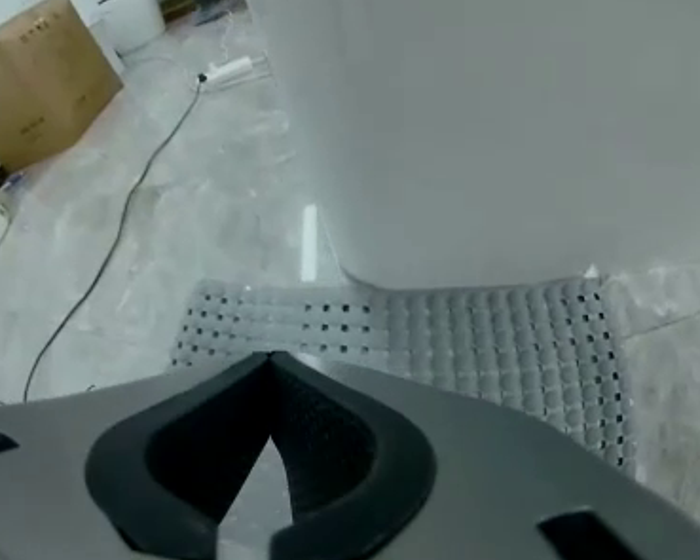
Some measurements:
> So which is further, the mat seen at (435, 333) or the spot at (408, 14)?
the mat seen at (435, 333)
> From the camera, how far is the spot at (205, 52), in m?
roughly 0.991 m
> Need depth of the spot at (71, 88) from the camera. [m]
roughly 0.707 m
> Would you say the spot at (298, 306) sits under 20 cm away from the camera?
no
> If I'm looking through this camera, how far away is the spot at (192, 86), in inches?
roughly 32.4 in
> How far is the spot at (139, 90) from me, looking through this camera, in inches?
roughly 37.0 in
